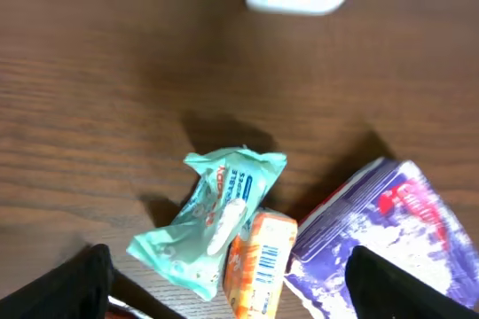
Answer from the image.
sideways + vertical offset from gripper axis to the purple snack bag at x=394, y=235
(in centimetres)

right by 11.3 / down by 5.8

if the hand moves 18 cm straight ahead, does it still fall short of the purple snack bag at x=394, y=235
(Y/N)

N

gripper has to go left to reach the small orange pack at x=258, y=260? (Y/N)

N

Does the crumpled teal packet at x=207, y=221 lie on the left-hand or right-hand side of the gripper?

left

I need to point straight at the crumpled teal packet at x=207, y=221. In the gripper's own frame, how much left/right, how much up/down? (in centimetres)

left by 1.3 / down by 5.0

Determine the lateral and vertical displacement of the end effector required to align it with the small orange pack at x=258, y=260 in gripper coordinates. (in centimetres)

right by 2.1 / down by 6.6

